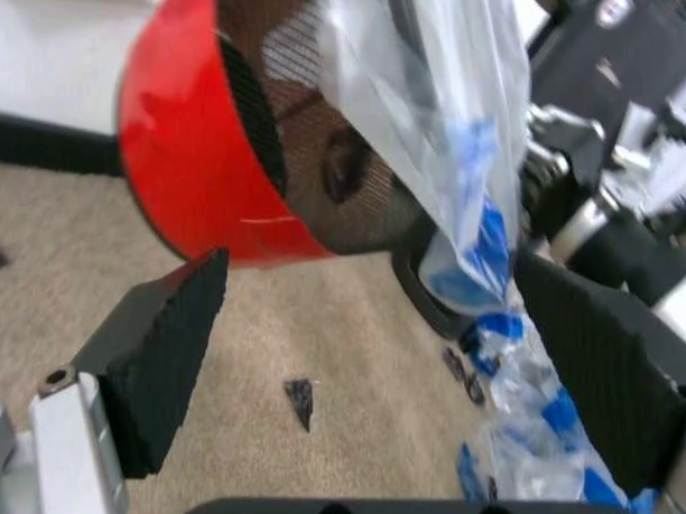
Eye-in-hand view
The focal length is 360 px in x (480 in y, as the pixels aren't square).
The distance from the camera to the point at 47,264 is 15.5 inches.
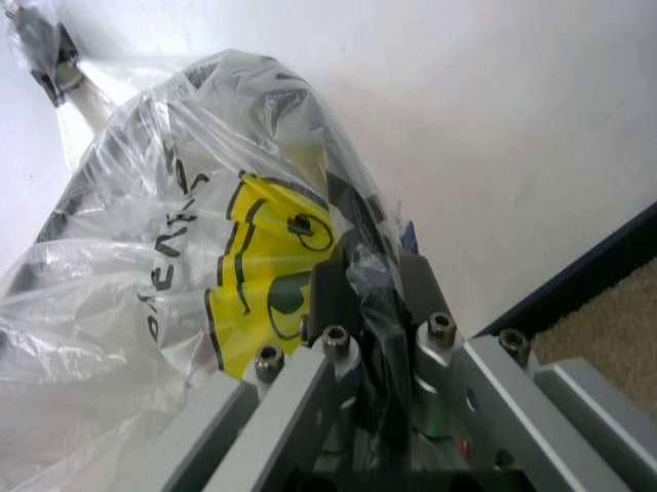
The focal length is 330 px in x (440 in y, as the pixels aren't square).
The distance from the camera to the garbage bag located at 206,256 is 6.0 inches.
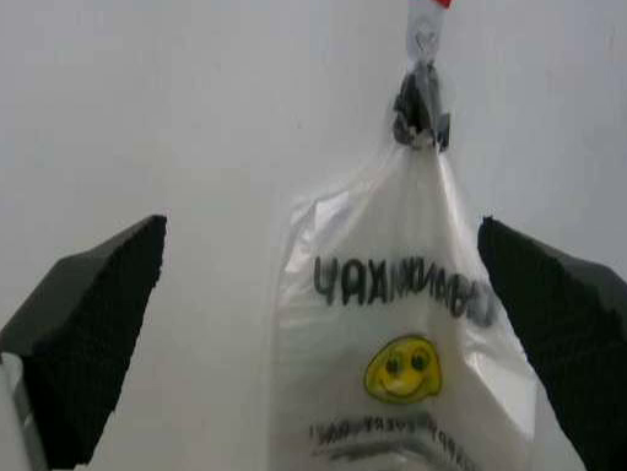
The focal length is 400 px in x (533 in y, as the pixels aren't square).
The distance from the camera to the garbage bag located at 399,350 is 17.9 inches.
